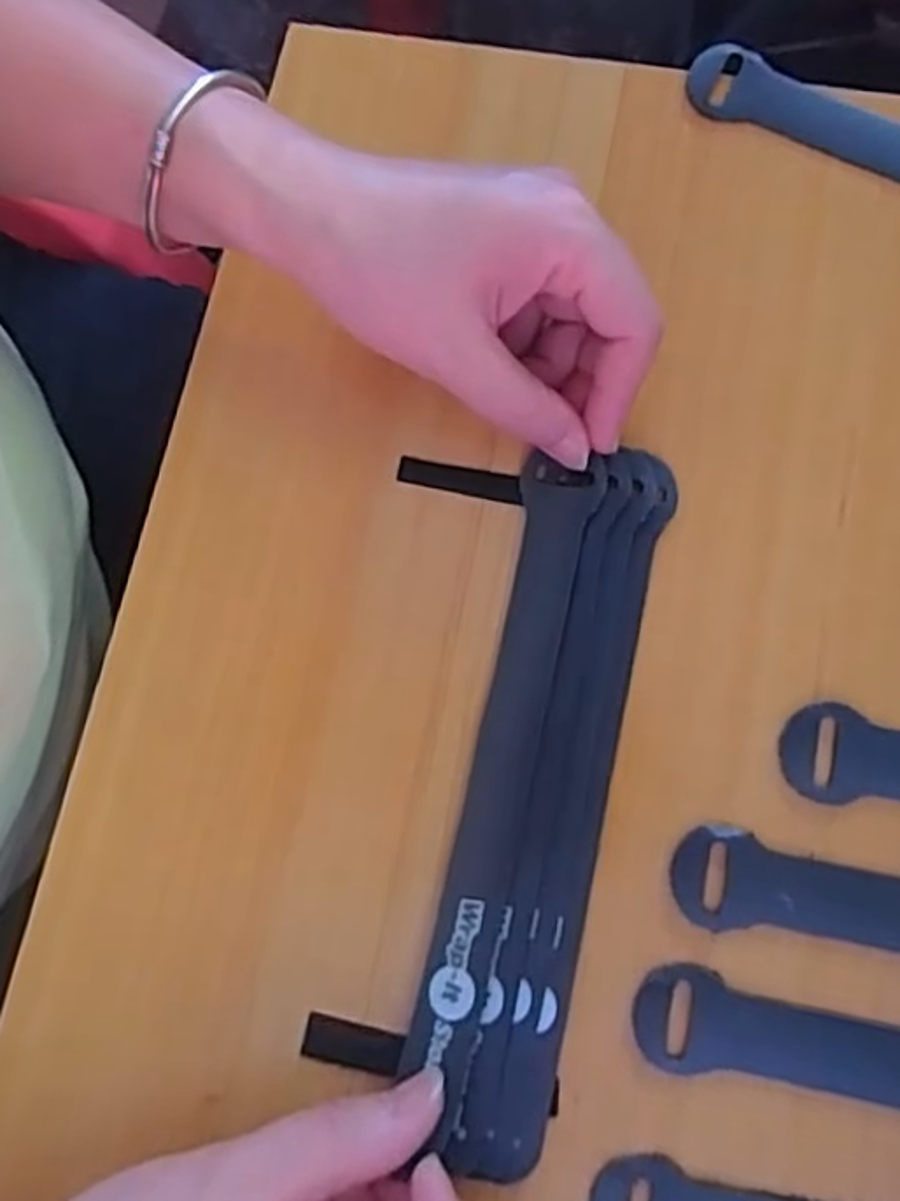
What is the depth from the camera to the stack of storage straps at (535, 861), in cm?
28.3
